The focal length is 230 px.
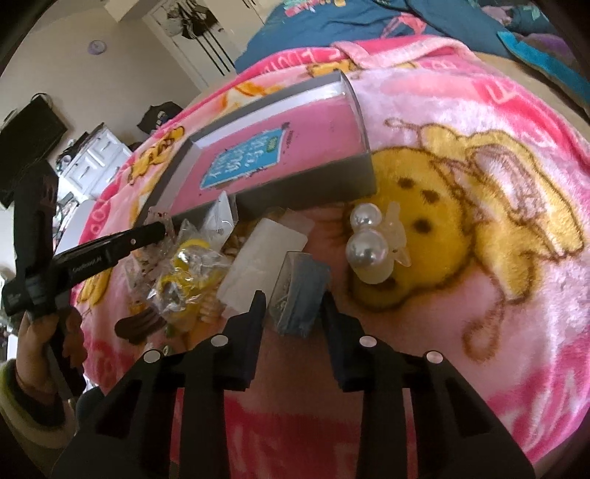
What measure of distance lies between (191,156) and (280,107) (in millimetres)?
185

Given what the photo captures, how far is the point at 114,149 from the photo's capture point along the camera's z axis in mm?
1130

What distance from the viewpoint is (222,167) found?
287 mm

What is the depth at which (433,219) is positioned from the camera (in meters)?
0.128

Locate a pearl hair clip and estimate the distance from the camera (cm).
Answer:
(367, 247), 11.4 cm

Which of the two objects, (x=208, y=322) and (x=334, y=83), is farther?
(x=334, y=83)

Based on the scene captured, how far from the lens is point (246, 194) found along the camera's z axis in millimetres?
177

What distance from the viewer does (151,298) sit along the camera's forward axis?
16.9cm

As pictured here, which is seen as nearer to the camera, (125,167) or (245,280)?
(245,280)

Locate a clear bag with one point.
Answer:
(192, 258)

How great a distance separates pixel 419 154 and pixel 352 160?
73 mm

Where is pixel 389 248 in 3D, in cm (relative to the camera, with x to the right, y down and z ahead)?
(4.9, 0.3, 11.0)

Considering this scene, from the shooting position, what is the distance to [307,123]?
26.3 centimetres

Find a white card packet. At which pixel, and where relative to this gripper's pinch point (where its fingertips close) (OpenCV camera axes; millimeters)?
[262,265], offset (-22, -21, 20)

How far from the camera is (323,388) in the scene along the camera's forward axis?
105 mm

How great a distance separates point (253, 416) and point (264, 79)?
0.587 meters

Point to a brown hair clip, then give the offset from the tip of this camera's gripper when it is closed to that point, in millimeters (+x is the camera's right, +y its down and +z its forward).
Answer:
[138, 326], offset (-163, 52, 55)

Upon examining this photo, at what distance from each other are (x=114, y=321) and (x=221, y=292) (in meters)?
0.219

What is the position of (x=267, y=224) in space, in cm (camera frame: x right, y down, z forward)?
(-1.9, -1.3, 16.8)

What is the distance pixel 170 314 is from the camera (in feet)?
0.532

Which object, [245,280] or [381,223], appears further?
[245,280]

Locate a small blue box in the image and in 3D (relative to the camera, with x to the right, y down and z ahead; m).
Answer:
(301,291), at (0.004, 0.026, 0.116)
